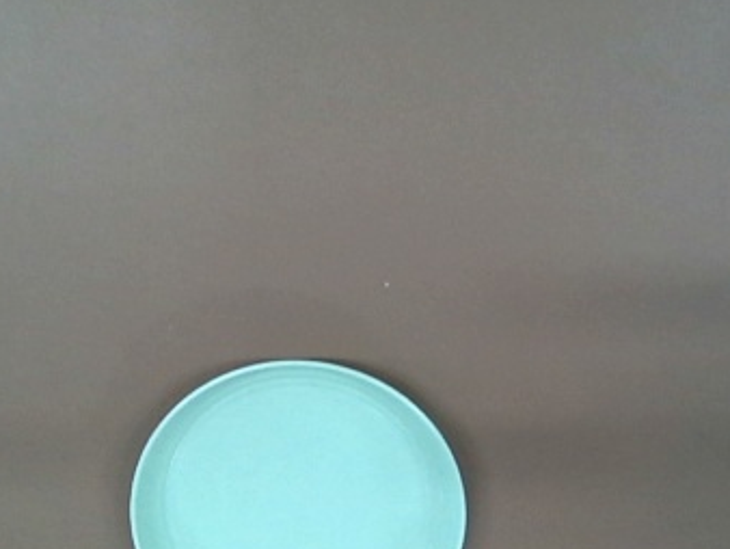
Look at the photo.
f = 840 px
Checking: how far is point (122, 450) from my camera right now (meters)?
about 0.501 m
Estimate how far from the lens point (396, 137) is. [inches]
about 18.6 in
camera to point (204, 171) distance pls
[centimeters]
about 47.4 cm
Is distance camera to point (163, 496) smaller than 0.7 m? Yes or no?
yes
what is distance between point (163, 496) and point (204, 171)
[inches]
about 7.6 in
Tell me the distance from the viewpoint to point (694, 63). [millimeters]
about 465 mm
